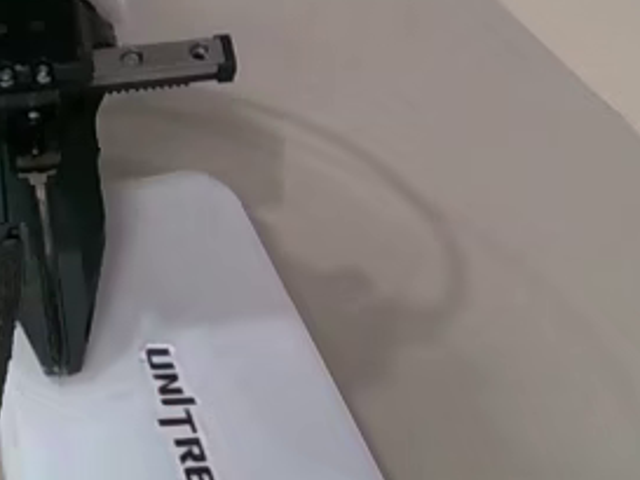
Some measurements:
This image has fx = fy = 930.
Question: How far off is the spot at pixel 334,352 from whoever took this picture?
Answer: 12.1 inches.

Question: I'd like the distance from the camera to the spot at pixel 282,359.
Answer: 11.7 inches.

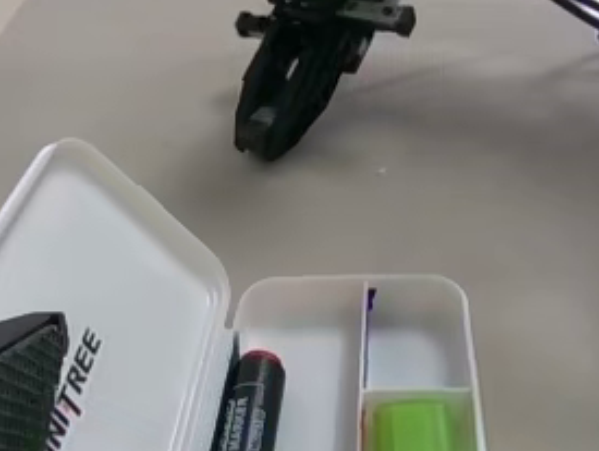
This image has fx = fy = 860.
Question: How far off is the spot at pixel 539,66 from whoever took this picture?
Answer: 19.6 inches.

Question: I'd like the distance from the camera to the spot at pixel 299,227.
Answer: 15.2 inches.

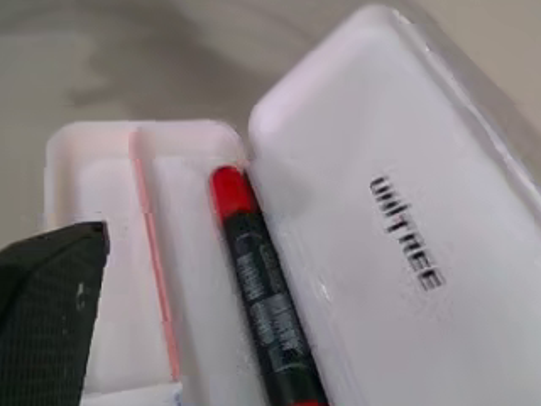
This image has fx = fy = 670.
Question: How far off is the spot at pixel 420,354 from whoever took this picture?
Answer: 8.7 inches.

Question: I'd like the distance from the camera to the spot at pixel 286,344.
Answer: 9.4 inches.

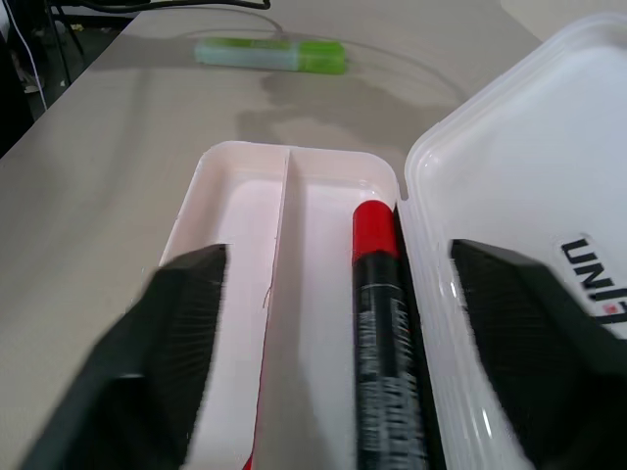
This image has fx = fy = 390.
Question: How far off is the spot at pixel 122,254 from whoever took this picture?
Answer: 6.8 inches.

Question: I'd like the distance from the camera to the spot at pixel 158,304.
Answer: 2.7 inches.

